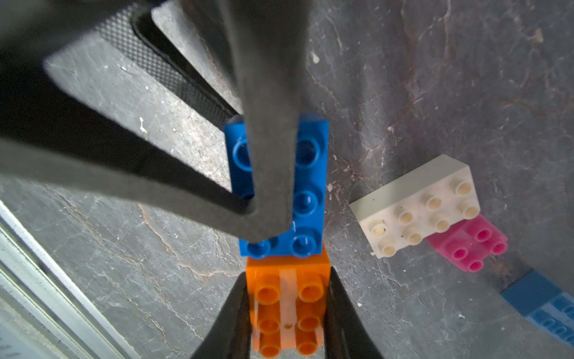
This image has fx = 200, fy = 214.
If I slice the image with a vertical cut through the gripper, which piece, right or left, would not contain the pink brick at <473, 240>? left
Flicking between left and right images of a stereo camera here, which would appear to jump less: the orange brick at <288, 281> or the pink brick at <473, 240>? the pink brick
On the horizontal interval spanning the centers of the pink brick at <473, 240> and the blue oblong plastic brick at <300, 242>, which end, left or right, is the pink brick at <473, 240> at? right
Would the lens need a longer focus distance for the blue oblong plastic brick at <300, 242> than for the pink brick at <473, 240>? no
